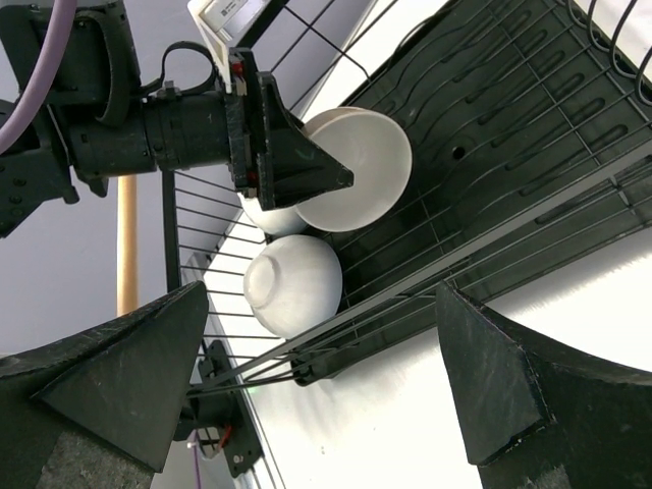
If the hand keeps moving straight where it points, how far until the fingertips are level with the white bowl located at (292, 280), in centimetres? 14.2 cm
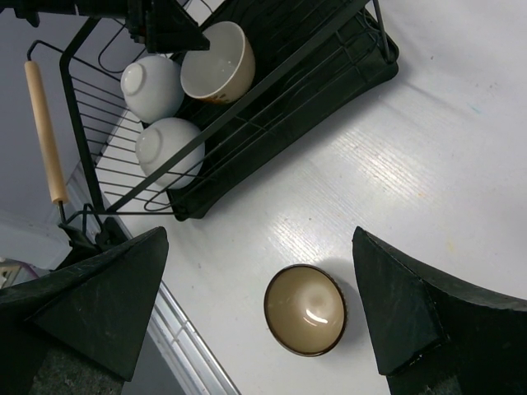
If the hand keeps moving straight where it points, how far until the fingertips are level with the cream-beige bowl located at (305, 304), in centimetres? 9.2 cm
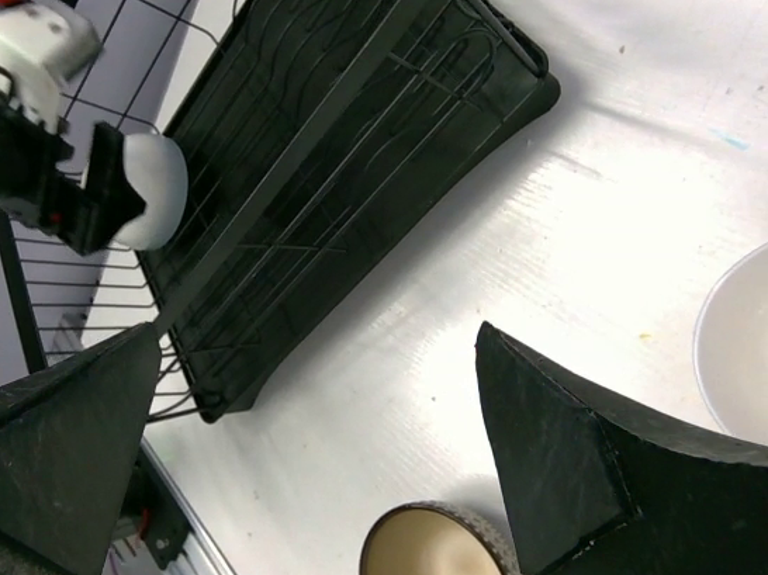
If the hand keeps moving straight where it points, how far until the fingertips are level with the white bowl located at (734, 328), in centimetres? 8.0 cm
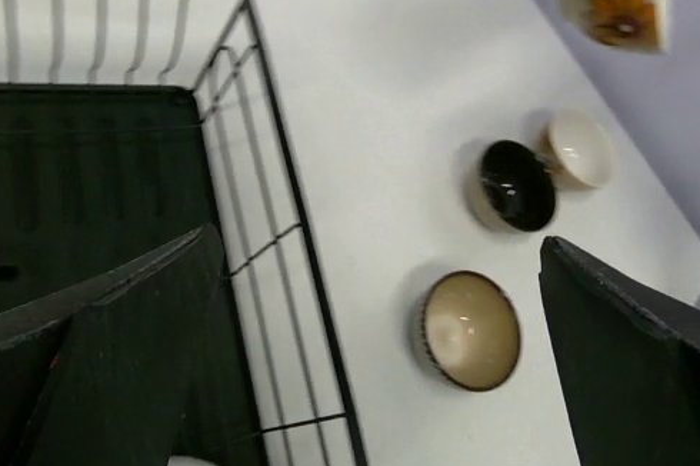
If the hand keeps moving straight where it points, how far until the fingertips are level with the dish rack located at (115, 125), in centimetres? 24.6 cm
